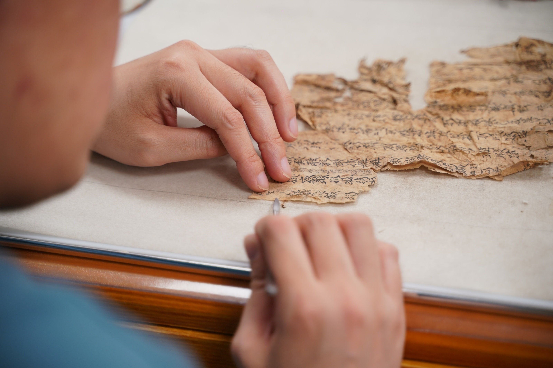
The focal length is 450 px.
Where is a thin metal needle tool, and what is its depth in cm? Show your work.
Position in the image: (269, 276)
Endpoints: (270, 294), (276, 198)
Size in the image = √((276 − 270)² + (294 − 198)²) = 96 px
True size ≈ 5.2 cm
Distance from the camera = focal length × true size / size in the image = 450 × 5.2 / 96 = 24.4 cm
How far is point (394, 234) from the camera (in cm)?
31.1
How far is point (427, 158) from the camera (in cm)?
35.5
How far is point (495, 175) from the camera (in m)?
0.345
